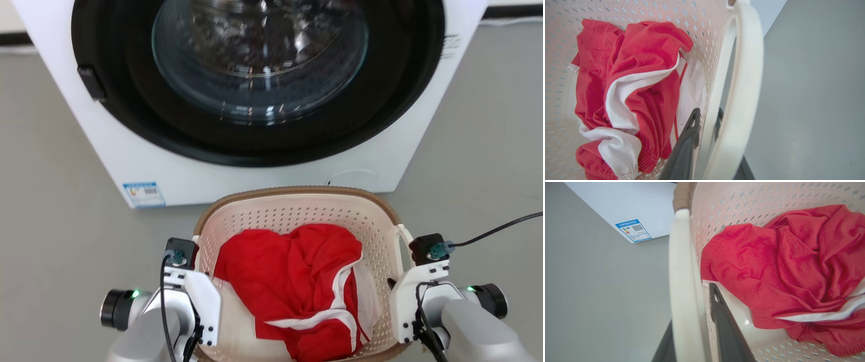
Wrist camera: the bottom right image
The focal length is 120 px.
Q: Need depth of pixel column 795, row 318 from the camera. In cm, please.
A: 16 cm.
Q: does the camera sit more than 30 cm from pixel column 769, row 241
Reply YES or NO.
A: NO.
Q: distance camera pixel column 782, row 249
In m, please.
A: 0.20 m.
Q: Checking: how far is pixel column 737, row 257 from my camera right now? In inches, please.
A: 8 in.
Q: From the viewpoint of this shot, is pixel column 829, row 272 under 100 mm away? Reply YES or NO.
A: NO.
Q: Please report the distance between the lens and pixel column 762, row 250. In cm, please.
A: 21 cm.
